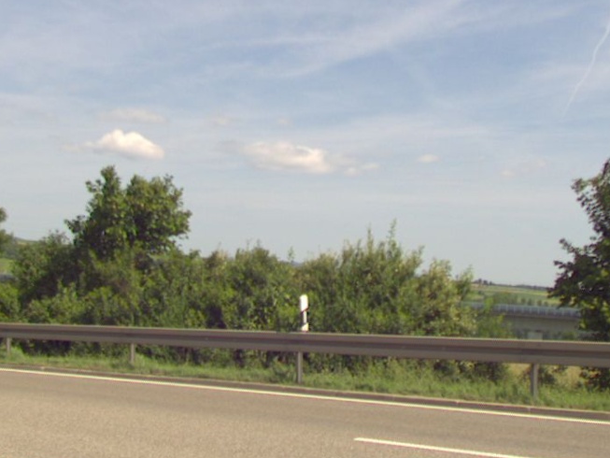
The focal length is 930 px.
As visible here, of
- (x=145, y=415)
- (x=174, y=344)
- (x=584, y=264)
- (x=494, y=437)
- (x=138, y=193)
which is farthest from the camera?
(x=138, y=193)

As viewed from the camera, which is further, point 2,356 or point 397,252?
point 2,356

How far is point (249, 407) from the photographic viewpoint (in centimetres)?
1242

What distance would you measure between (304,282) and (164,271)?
201 inches

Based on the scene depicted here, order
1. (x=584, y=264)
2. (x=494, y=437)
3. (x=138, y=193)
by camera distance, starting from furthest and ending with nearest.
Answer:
(x=138, y=193) → (x=584, y=264) → (x=494, y=437)

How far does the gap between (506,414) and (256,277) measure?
849cm

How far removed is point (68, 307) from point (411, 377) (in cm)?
926

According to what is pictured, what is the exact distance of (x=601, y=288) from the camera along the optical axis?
581 inches

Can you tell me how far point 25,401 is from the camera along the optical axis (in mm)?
12865

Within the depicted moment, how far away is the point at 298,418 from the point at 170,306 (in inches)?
374

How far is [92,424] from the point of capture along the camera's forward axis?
10.4 meters

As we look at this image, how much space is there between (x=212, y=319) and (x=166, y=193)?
18.2 feet

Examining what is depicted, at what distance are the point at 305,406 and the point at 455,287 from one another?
237 inches

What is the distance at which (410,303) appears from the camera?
56.2ft

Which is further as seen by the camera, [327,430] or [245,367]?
[245,367]

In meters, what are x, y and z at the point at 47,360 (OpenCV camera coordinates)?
(-5.55, 2.75, 19.62)

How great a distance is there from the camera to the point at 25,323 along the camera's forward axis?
22.4m

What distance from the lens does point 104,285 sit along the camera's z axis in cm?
2245

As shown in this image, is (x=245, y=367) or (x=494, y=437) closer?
(x=494, y=437)

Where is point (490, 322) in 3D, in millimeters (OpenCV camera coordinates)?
(3412, 1696, 17404)

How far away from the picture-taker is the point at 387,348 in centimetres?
1381

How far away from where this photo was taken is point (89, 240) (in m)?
23.7

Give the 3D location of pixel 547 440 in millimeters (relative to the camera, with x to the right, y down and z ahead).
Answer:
(2428, 2073, 9417)
